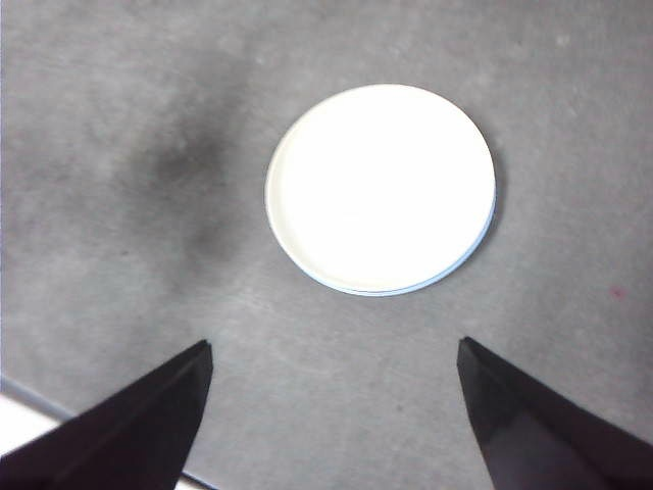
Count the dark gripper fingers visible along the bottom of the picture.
There are two dark gripper fingers.

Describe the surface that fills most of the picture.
A mottled grey surface

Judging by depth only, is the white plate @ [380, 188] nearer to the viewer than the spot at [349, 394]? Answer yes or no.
no

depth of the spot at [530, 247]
about 15.4 inches

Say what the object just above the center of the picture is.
A round white plate-like disc

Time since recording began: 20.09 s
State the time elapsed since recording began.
20.09 s

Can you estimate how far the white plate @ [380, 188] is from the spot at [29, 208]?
about 15.7 inches

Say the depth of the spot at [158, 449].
about 3.7 inches

